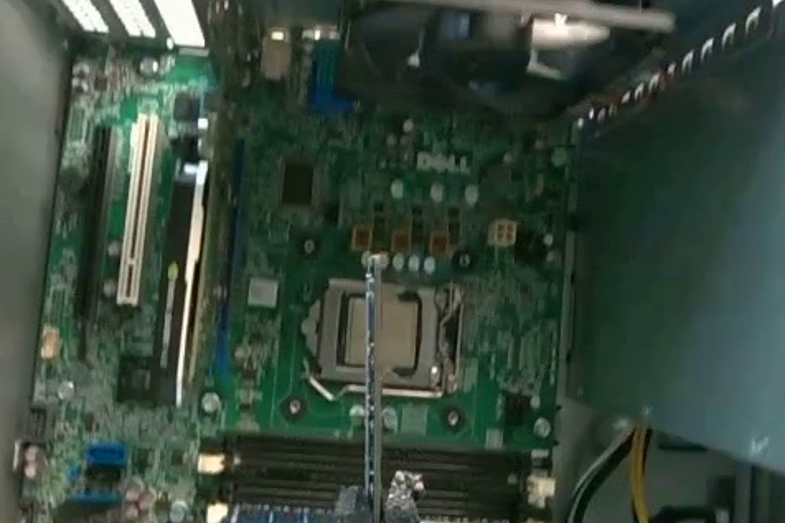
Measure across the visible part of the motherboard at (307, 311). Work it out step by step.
True span ≈ 24.4 cm
Opposite edges: (45, 297), (559, 326)
Span in pixels = √((559 − 45)² + (326 − 297)²) = 515 px
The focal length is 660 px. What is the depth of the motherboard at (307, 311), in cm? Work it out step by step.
Distance = focal length × true span / span in pixels = 660 × 24.4 / 515 = 31.3 cm
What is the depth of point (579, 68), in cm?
23.8
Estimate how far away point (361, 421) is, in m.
0.308
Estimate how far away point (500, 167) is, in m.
0.322
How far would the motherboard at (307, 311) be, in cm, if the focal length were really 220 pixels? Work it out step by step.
Distance = focal length × true span / span in pixels = 220 × 24.4 / 515 = 10.4 cm
